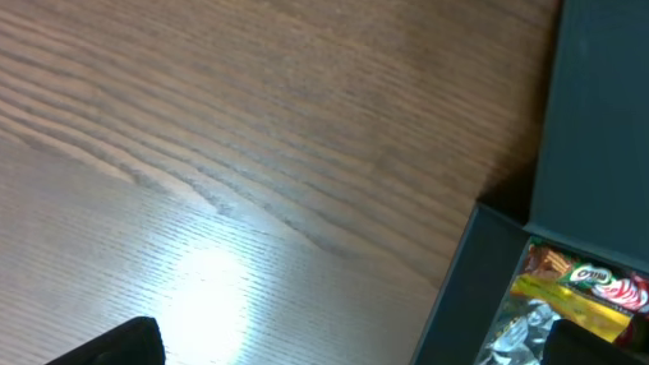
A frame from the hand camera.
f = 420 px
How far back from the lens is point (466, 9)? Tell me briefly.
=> Relative to the camera, point (466, 9) sits at a depth of 26.6 cm.
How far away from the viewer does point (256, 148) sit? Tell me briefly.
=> The z-distance from the camera to point (256, 148) is 28.6 cm.
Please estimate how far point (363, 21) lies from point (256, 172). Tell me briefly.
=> The direct distance between point (363, 21) and point (256, 172) works out to 12.3 cm.
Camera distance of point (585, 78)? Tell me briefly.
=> Point (585, 78) lies at roughly 23.1 cm from the camera.
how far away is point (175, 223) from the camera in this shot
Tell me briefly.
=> The camera sees point (175, 223) at a depth of 29.7 cm.
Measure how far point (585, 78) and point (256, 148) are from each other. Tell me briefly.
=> Taking depth into account, point (585, 78) and point (256, 148) are 20.8 cm apart.
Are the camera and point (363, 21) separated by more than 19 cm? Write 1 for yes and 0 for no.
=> 1
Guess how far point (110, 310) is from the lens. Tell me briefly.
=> From where the picture was taken, point (110, 310) is about 31.0 cm away.
